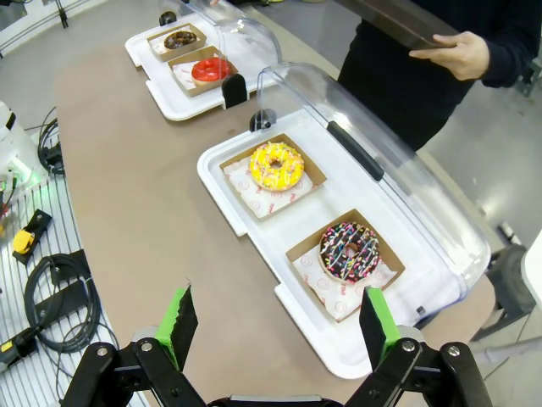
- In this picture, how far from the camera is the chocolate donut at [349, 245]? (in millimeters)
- The camera is 449 mm from the chocolate donut at [349, 245].
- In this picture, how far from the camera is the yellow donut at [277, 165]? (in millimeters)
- The camera is 530 mm from the yellow donut at [277, 165].
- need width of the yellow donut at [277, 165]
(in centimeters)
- Somewhere near 9.2 cm.
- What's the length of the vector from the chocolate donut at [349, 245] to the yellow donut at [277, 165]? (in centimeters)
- It's about 18.7 cm.
